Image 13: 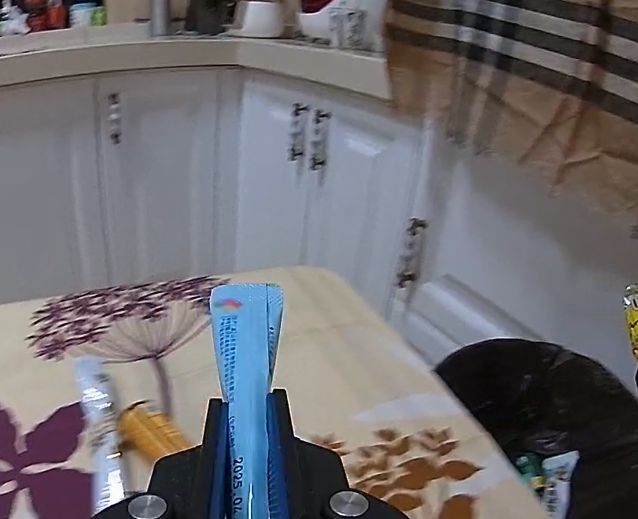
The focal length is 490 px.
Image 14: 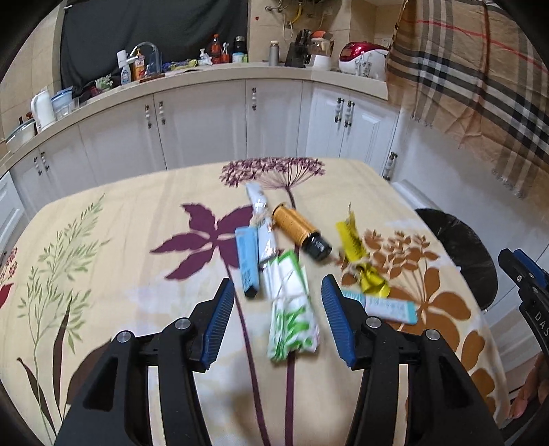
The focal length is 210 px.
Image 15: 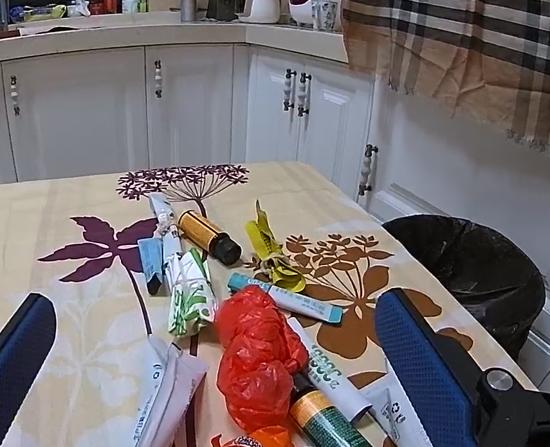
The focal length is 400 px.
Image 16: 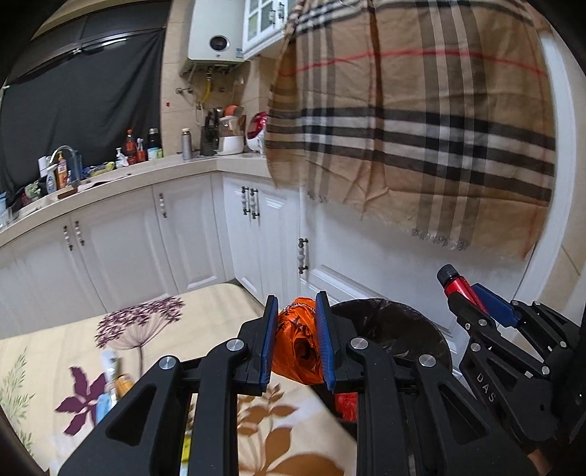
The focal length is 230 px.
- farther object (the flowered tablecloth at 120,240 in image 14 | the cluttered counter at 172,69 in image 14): The cluttered counter.
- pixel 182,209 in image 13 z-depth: 116.9 cm.
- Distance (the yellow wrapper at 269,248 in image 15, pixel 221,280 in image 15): 4.9 cm.
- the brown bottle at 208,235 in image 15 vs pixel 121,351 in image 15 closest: Pixel 121,351 in image 15.
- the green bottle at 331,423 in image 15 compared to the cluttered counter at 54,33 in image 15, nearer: The green bottle.
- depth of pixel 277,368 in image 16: 10.8 cm.
